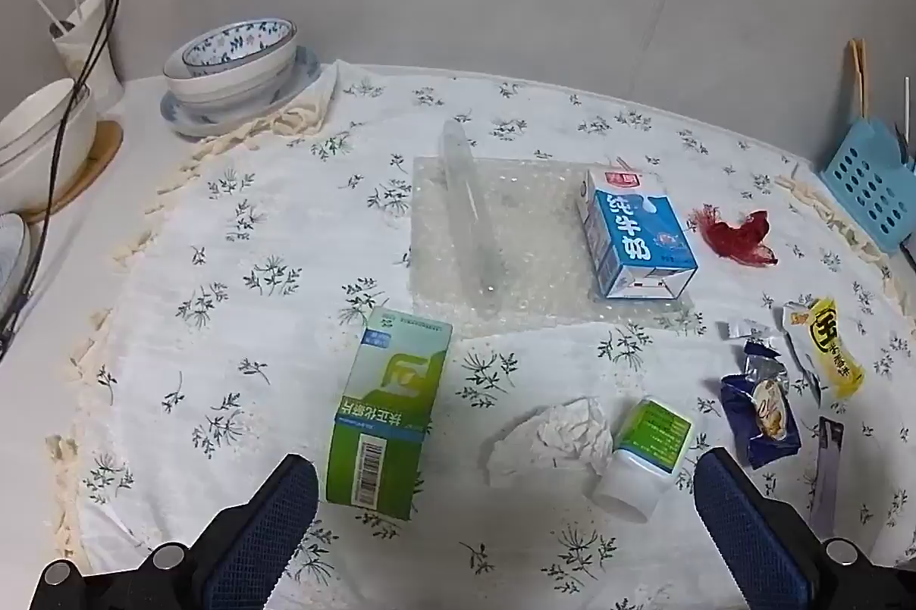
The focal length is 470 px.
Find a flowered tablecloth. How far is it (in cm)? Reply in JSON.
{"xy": [280, 305], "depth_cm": 30.6}
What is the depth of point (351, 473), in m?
0.23
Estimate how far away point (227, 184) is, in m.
0.36
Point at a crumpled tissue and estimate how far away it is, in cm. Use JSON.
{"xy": [553, 433], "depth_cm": 27.4}
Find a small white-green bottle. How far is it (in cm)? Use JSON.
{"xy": [642, 459], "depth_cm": 24.5}
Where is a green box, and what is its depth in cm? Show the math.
Location: (387, 415)
Edge pixels: (339, 402), (429, 423)
Size in the image = √((429 - 339)² + (423 - 402)²) = 92 px
Actual size ≈ 4.8 cm
Distance from the camera = focal length × actual size / size in the image = 470 × 4.8 / 92 = 24.5 cm
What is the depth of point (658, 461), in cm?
24.7
